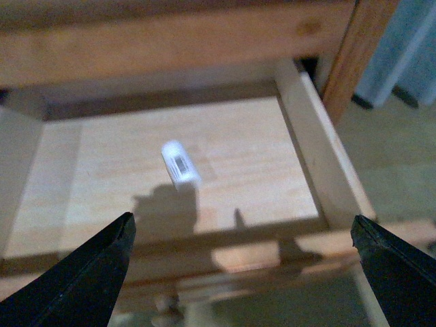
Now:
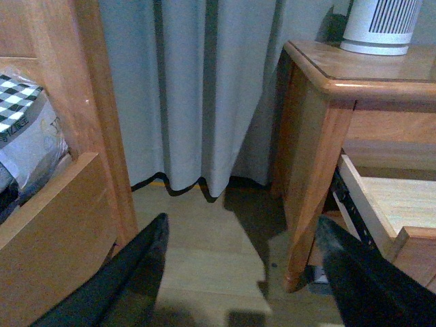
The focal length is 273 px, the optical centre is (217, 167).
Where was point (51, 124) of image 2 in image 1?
out of view
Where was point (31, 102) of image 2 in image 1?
out of view
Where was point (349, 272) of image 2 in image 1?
on the gripper
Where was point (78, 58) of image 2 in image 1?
out of view
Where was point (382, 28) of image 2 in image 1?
out of view
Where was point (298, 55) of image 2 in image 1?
out of view
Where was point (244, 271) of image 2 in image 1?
hidden
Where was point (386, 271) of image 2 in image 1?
on the gripper
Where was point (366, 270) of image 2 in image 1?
on the gripper
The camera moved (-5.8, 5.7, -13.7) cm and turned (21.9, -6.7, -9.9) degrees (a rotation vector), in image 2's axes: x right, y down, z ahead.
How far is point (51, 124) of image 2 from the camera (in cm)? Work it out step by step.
In image 1: out of view, so can't triangulate
Depth ≈ 34.1 cm
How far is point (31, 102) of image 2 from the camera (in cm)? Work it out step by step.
In image 1: out of view, so can't triangulate
Depth ≈ 31.9 cm
